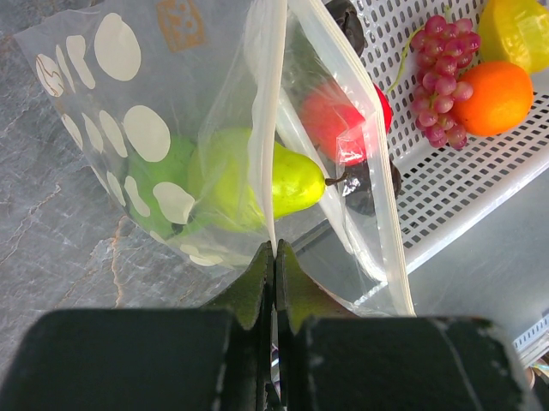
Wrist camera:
**Question:** From this vantage point, how far off is the zip-top bag located at (129,128)? Use a full sentence.
**Answer:** Seen from the camera, the zip-top bag located at (129,128) lies at a depth of 190 millimetres.

**Question:** Could you tell me how far apart the point at (191,191) and the point at (304,169) really are? Use a full sentence.
**Answer:** The point at (191,191) and the point at (304,169) are 69 millimetres apart.

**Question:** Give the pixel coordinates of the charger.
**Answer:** I can't tell, because I don't see any charger.

**Question:** Give a pixel on a green pear, and its distance along the optical axis in mm.
**Answer:** (295,181), 207 millimetres

